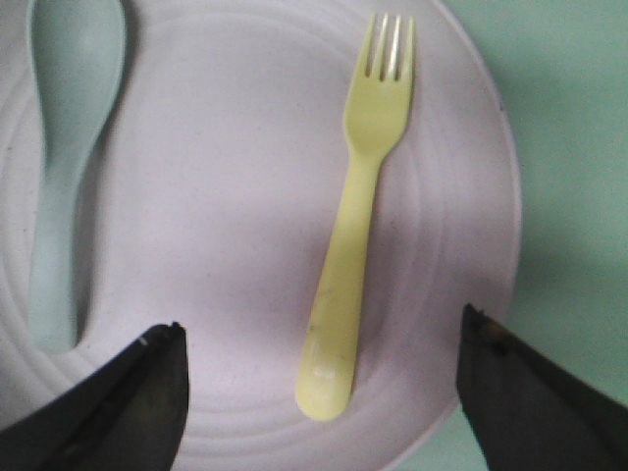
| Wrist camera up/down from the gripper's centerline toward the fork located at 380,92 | up |
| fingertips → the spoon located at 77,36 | 0.17 meters |
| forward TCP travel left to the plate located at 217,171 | 0.10 meters |
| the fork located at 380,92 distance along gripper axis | 0.10 meters |
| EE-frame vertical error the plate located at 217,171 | 0.02 meters up |
